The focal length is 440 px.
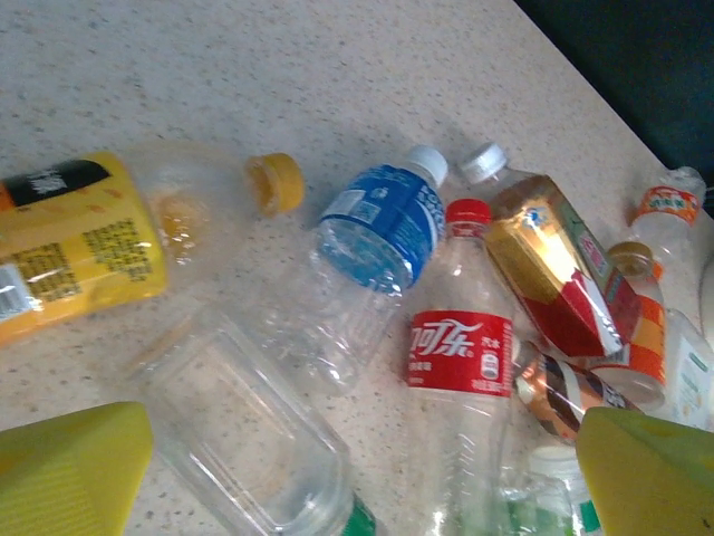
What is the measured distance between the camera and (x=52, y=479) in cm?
6.7

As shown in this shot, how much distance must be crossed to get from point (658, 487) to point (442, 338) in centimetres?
18.0

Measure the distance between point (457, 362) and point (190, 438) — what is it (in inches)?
5.68

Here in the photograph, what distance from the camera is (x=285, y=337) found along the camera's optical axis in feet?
0.795

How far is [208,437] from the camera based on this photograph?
0.213 m

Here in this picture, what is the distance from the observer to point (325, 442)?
0.611 feet

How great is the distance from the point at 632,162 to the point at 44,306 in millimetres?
601

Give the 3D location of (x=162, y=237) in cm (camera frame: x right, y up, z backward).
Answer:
(-7.4, 1.1, -16.4)

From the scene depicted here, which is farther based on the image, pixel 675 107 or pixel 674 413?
pixel 675 107

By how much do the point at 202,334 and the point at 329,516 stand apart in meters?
0.104

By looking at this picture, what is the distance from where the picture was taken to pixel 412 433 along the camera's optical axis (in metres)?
0.276

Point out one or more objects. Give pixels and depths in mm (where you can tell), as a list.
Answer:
- blue-labelled bottle [379,229]: 218 mm
- clear green-capped bottle [240,430]
- red-labelled cola bottle [463,357]: 242 mm

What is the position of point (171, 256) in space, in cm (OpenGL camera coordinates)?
(-7.3, 0.4, -17.0)

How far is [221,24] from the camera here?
0.848 feet

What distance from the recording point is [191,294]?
0.221 metres

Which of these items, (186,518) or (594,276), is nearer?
(186,518)

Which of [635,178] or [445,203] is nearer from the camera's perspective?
[445,203]

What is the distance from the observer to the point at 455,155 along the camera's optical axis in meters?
0.351
